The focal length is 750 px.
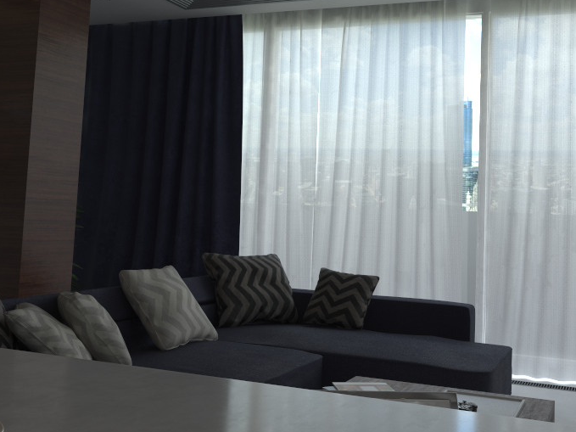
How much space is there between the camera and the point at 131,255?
6.25 m

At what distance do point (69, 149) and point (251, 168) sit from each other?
149 cm

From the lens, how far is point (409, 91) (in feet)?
17.5

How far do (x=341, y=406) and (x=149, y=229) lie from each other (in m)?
5.29

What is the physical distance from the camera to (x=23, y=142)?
4576 mm

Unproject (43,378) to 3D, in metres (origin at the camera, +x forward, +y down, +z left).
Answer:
(1.12, 0.23, 0.35)

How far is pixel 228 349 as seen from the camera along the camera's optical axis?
12.6 feet

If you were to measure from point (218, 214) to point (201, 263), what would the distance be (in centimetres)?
42

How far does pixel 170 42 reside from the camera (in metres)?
6.06

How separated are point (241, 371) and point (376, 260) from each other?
221cm

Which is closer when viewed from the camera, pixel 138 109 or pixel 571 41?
pixel 571 41

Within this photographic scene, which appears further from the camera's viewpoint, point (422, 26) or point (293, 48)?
point (293, 48)

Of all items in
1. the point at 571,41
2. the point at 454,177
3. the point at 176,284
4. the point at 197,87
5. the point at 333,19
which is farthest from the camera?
the point at 197,87

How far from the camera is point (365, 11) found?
5.50m

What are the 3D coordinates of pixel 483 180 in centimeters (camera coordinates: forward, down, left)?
(518, -25, -136)

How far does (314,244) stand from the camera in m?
5.62

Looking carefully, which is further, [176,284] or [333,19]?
[333,19]

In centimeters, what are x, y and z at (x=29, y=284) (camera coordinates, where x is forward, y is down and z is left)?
(463, 41, 155)

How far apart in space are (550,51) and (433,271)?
1688mm

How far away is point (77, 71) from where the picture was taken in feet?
16.1

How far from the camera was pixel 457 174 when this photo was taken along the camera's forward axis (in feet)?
17.0

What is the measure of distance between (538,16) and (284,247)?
248 cm

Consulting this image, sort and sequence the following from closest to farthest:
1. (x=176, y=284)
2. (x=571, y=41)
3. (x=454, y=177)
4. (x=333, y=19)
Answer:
(x=176, y=284), (x=571, y=41), (x=454, y=177), (x=333, y=19)
